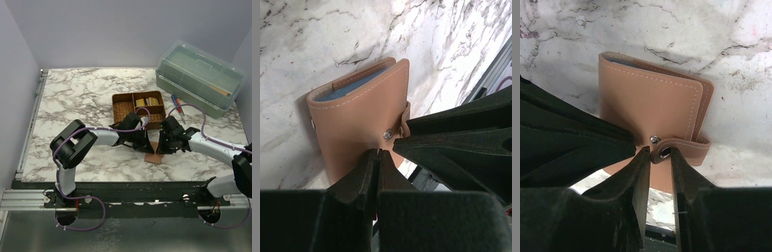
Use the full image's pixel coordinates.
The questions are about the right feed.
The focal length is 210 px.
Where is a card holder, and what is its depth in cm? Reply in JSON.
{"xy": [649, 105], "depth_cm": 13.7}
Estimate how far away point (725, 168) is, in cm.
16.9
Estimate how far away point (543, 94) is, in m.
0.120
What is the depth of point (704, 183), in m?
0.083
